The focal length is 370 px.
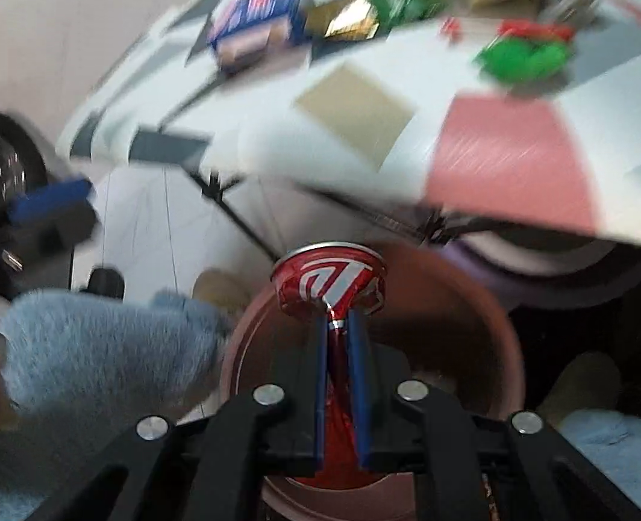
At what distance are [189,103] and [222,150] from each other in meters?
0.09

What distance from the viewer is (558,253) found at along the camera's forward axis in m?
0.39

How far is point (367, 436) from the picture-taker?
0.07m

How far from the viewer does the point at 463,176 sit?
160mm

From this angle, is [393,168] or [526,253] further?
[526,253]

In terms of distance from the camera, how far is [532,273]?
1.309 feet

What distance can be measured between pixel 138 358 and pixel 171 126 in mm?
250

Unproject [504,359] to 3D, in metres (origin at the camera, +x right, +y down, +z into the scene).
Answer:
(0.139, 0.078, 0.251)

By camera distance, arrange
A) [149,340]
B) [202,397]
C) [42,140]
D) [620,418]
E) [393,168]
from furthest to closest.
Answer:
[42,140] > [202,397] > [149,340] > [620,418] > [393,168]

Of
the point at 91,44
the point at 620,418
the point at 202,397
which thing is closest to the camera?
the point at 620,418

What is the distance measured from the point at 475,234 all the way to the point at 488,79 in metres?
0.28

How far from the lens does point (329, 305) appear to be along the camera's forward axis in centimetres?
13.6

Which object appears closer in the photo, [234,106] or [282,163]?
[282,163]

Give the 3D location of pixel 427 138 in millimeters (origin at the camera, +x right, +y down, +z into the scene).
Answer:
(53, -61, 172)

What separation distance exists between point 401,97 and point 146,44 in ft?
1.56

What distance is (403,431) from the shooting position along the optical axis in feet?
0.23

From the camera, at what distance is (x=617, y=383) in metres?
0.38

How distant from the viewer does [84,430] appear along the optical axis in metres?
0.26

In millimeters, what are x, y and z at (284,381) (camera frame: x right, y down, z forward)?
(-9, 30, 88)

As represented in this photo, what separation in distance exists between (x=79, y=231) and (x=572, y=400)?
540 mm

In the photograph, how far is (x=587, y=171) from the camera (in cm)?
13.1

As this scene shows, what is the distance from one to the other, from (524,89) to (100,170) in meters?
1.56

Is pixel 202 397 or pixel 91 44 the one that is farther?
pixel 91 44
